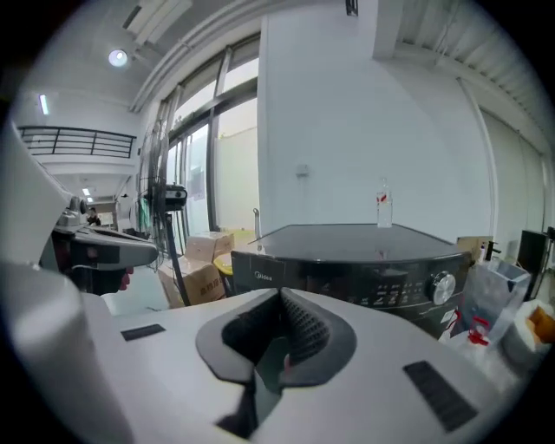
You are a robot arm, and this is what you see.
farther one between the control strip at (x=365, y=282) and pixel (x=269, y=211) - pixel (x=269, y=211)
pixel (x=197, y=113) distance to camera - 1.70 meters
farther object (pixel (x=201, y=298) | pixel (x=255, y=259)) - pixel (x=201, y=298)
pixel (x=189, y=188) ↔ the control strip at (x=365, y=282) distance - 2.56 meters
